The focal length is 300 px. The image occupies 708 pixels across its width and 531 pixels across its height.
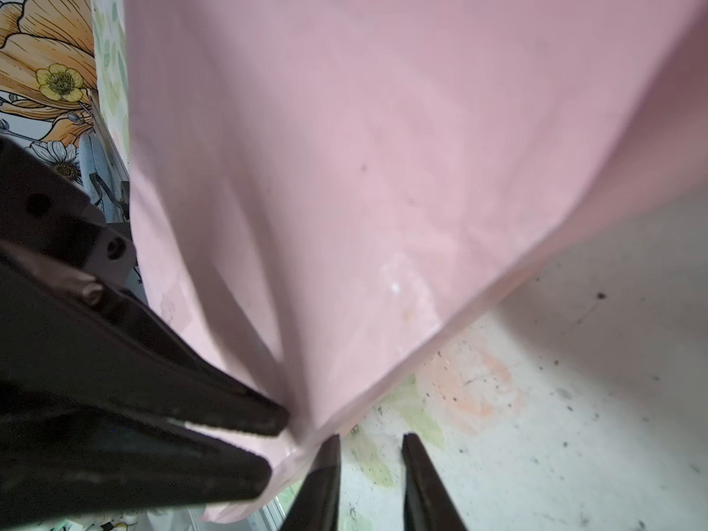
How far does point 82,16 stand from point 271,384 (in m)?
0.707

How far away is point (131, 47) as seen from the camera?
10.4 cm

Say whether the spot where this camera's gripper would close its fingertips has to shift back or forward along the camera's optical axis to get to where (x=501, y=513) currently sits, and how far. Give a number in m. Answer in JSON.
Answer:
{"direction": "forward", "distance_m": 0.031}

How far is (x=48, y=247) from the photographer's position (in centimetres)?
9.8

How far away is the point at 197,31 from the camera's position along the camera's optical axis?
2.73 inches

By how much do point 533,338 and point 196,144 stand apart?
0.402 feet

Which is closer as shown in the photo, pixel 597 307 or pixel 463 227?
pixel 463 227

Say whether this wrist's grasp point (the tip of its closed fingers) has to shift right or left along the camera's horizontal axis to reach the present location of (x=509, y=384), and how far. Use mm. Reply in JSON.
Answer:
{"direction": "right", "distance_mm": 57}

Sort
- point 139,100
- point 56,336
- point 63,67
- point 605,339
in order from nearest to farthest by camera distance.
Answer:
point 56,336 → point 605,339 → point 139,100 → point 63,67

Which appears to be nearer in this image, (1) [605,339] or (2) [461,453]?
(1) [605,339]

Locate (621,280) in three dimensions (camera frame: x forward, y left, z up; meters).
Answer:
(0.083, -0.080, -0.004)

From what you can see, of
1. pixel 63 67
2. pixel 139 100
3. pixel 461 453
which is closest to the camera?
pixel 139 100

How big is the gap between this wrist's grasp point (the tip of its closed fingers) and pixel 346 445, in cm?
12.2

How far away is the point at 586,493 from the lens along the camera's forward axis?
97 mm

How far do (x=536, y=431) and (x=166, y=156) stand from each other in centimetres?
16.2

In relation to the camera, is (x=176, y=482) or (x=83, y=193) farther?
(x=83, y=193)

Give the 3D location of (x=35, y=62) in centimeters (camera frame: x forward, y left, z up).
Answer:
(52.4, 50.3, 30.2)

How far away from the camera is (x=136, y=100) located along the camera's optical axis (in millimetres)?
113

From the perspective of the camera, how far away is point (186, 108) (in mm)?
84

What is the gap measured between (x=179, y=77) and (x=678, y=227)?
136 millimetres

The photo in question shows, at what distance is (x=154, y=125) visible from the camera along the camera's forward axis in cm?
10.7

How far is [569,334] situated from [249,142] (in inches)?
4.27

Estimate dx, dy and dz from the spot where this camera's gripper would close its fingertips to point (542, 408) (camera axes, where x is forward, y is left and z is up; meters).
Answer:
(0.013, -0.066, 0.006)

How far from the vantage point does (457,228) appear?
3.6 cm

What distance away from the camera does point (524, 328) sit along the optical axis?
0.105 m

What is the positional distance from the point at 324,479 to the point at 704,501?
0.109 m

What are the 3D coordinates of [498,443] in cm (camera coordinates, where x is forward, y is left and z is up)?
(11.8, -6.1, -7.0)
